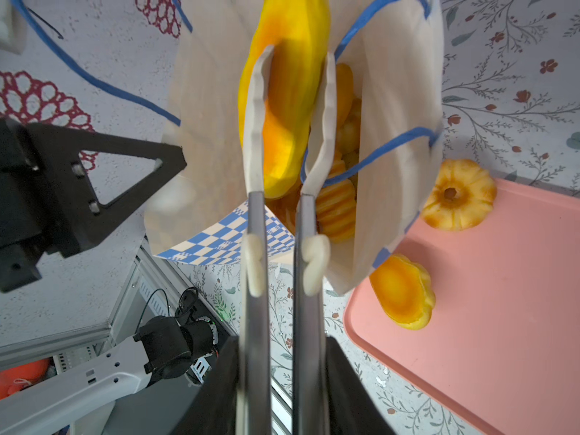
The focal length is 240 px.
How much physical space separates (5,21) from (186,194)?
0.396m

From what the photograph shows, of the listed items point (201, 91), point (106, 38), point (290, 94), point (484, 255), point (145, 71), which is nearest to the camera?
point (290, 94)

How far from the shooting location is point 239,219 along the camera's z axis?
0.179 meters

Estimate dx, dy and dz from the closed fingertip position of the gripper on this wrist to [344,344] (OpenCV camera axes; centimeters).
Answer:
(8.7, 13.5, 28.7)

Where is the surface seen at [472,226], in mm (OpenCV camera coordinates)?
(211, 9, 290)

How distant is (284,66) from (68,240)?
5.84 inches

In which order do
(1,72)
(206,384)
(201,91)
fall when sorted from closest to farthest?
(206,384) → (201,91) → (1,72)

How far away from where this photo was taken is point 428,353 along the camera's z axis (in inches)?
13.00

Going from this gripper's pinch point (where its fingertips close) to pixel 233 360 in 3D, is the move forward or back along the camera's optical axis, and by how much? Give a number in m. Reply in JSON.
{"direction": "back", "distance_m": 0.018}

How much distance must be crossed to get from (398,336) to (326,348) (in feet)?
1.044

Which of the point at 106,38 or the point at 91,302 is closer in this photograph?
the point at 106,38

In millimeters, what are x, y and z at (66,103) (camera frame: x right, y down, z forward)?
(-386, -184, 402)

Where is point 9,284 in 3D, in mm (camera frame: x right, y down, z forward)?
(-136, 30, 114)

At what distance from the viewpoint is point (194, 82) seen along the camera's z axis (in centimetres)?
19.4

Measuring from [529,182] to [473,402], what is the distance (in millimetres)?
259

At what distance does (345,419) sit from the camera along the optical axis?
0.062 m

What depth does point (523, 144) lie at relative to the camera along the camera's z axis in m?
0.311

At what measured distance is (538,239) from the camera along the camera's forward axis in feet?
0.962

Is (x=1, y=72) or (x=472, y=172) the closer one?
(x=472, y=172)

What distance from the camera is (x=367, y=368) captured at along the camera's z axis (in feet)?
1.196

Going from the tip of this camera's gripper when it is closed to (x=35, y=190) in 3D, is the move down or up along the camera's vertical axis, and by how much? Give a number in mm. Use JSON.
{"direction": "up", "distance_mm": 61}

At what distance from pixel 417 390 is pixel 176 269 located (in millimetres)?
509

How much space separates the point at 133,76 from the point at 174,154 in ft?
1.356

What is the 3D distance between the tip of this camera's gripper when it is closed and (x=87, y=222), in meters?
0.128

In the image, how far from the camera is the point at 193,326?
46.0 cm

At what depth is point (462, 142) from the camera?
34.1cm

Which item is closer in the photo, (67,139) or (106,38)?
(67,139)
